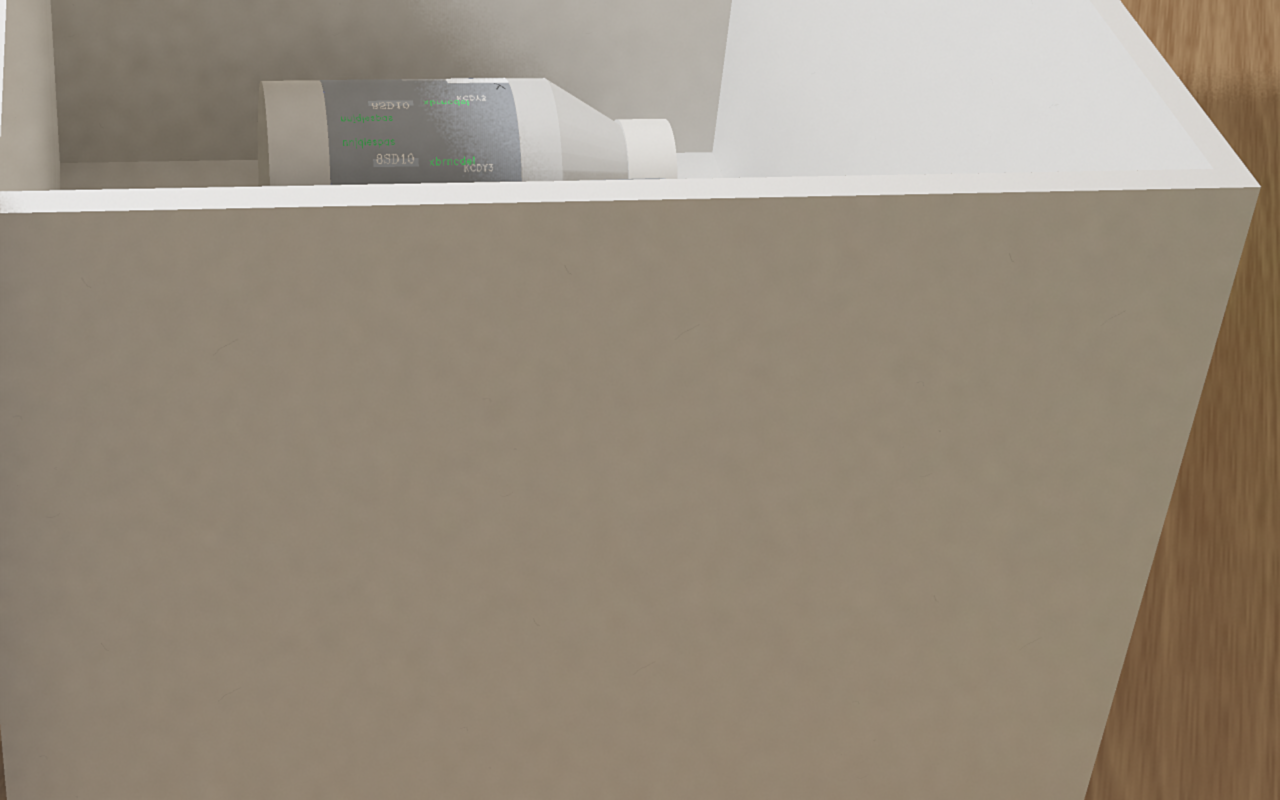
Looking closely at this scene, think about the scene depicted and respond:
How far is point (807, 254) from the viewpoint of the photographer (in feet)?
1.21

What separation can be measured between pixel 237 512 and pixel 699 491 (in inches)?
2.97

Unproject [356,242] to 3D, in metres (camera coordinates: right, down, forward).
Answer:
(-0.042, -0.023, 0.350)

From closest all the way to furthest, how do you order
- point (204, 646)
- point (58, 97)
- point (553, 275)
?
point (553, 275), point (204, 646), point (58, 97)

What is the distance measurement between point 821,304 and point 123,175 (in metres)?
0.34

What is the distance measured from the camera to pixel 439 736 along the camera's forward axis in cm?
41.4

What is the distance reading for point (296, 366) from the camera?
0.36 meters

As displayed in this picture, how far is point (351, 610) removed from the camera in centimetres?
39.3

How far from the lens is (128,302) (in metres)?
0.35

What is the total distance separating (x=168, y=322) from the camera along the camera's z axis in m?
0.35

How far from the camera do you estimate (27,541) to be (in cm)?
37.2

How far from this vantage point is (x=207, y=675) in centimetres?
39.5

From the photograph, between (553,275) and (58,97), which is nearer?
(553,275)

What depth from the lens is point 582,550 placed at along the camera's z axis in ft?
1.29

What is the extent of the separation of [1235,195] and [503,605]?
137 mm

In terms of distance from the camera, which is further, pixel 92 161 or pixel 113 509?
pixel 92 161

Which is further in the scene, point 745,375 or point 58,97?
point 58,97

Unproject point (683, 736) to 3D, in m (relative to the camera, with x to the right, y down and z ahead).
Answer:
(0.008, 0.060, 0.426)

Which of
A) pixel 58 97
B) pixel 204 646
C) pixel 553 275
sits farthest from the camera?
pixel 58 97

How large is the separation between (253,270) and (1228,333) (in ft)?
1.24

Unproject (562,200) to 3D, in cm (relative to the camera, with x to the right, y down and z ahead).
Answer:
(-1.2, -3.0, 35.3)

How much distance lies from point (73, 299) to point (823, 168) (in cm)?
28.0
